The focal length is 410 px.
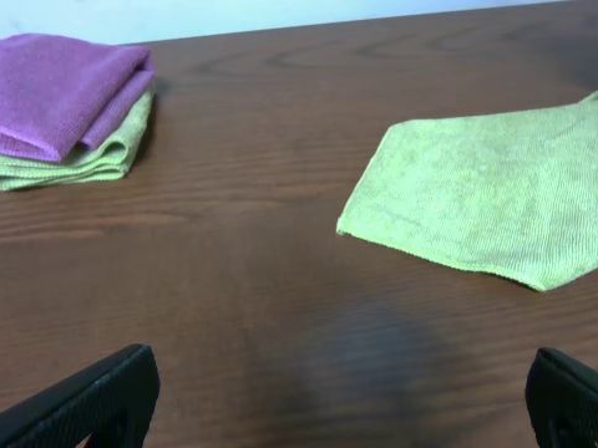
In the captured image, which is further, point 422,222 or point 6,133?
point 6,133

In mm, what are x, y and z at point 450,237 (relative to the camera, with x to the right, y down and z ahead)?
(110, 9, 283)

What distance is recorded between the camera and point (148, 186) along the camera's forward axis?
350 mm

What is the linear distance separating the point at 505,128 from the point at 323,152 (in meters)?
0.17

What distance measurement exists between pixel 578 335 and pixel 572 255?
0.06 metres

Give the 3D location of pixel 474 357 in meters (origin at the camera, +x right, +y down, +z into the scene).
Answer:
(0.100, 0.077, 0.222)

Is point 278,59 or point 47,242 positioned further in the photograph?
point 278,59

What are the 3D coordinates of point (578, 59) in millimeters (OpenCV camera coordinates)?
(336, -199, 452)

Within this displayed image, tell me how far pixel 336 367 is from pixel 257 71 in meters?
0.36

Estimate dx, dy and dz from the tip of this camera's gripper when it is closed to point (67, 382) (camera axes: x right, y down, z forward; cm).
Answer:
(-5.0, -0.5, -1.8)

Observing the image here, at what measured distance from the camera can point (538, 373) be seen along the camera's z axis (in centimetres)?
8.5

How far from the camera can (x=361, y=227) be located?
0.30 m

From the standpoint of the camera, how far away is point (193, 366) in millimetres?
237

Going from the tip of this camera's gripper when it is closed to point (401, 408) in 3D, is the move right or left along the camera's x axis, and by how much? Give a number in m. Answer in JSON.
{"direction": "right", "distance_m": 0.046}

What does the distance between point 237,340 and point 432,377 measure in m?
0.12

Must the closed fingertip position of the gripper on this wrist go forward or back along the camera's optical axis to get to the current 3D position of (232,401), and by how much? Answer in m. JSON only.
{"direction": "forward", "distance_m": 0.127}

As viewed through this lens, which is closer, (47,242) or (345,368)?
(345,368)

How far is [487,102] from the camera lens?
0.40 meters

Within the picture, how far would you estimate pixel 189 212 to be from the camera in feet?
1.07

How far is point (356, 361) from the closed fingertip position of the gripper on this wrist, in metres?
0.14

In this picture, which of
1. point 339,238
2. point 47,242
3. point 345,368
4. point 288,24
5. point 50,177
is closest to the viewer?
point 345,368

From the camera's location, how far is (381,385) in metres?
0.22

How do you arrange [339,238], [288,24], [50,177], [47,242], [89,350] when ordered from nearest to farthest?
1. [89,350]
2. [339,238]
3. [47,242]
4. [50,177]
5. [288,24]

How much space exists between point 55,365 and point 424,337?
0.705ft

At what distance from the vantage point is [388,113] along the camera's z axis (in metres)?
0.40

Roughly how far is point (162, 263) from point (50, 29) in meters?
0.44

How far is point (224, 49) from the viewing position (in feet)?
1.72
